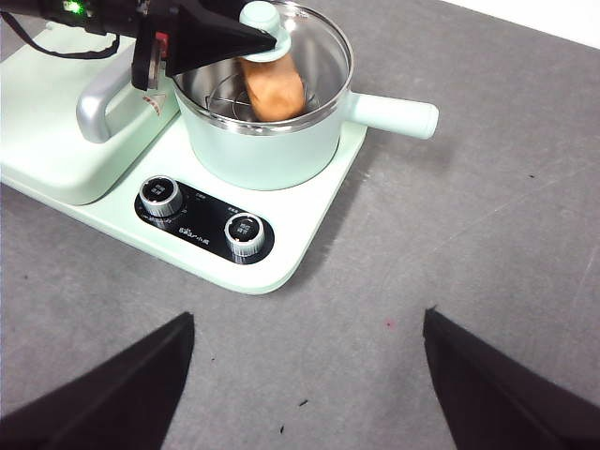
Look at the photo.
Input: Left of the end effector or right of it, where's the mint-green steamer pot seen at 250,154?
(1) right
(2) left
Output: 2
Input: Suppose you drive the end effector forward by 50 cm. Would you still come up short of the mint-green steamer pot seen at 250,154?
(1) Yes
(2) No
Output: 2
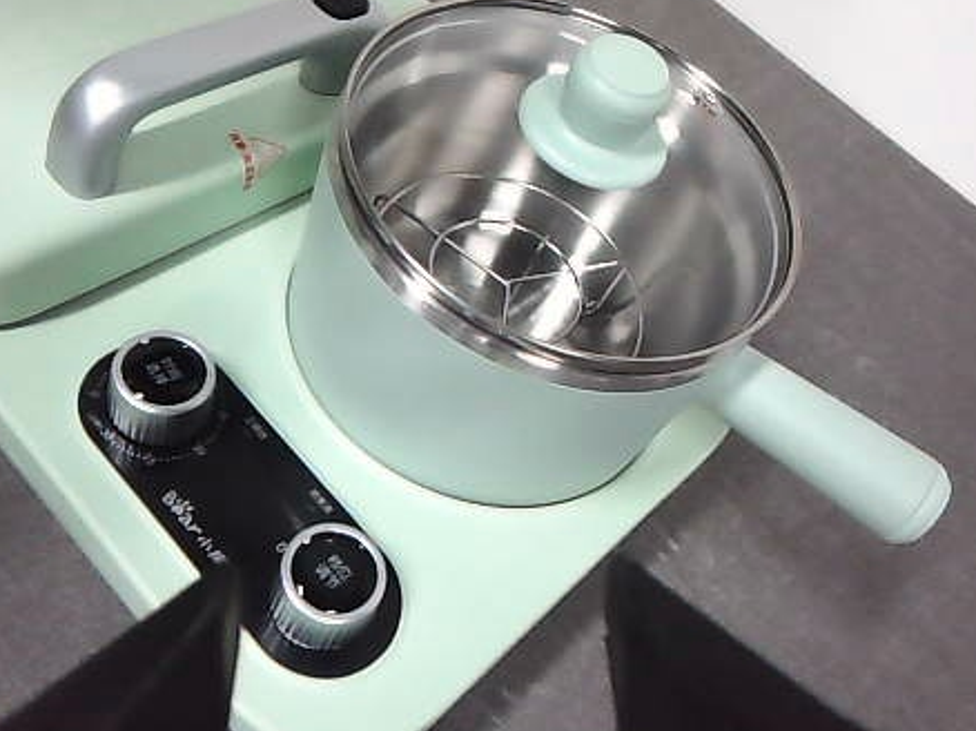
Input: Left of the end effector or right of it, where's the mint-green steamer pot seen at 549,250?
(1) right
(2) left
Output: 1
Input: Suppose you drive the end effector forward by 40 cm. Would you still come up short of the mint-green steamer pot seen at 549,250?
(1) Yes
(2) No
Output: 2
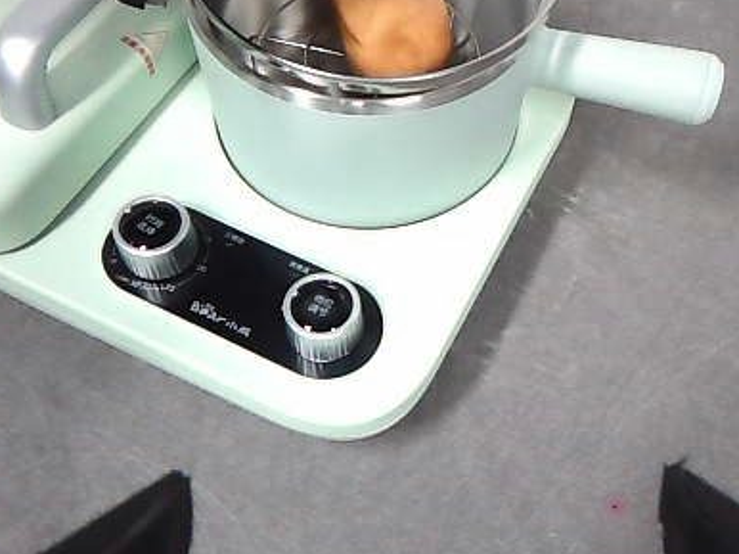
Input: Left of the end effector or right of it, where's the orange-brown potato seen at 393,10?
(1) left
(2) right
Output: 1
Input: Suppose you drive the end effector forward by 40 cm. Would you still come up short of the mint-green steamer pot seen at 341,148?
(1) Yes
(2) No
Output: 2
